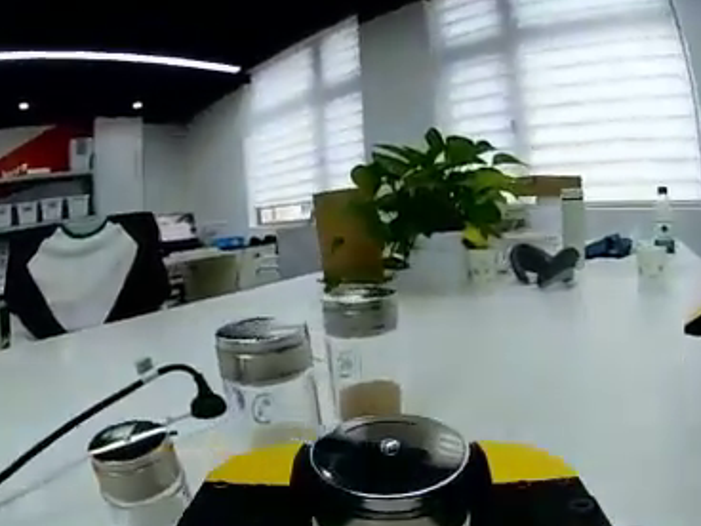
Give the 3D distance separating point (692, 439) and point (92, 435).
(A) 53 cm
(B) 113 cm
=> A
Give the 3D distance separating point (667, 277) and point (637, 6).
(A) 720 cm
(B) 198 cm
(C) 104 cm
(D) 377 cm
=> B
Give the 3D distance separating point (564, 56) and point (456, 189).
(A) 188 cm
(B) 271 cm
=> A
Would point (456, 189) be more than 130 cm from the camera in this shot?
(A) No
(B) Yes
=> A
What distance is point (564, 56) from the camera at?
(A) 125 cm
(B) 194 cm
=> B
